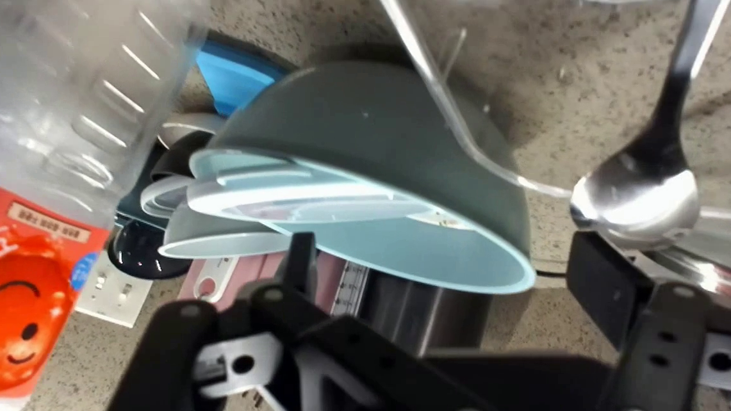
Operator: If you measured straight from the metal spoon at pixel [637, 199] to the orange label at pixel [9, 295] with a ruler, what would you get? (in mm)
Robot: Around 251 mm.
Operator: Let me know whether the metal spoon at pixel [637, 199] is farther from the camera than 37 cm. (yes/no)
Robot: No.
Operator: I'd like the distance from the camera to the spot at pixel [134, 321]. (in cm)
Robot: Around 85.1 cm.
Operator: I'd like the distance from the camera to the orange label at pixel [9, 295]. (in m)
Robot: Around 0.198 m.
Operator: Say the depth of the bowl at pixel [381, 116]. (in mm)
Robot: Around 223 mm.
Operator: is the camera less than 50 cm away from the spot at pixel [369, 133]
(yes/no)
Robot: Yes.
